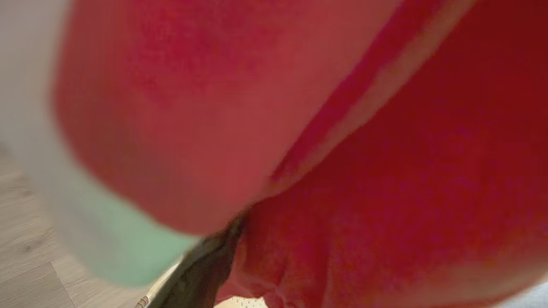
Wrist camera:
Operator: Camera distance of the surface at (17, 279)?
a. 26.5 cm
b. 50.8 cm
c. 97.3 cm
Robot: b. 50.8 cm
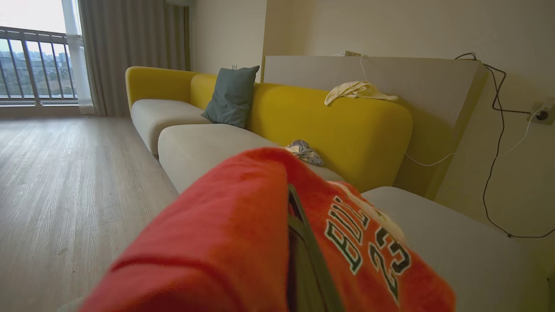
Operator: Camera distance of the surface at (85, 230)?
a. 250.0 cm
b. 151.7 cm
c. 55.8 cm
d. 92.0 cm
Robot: d. 92.0 cm
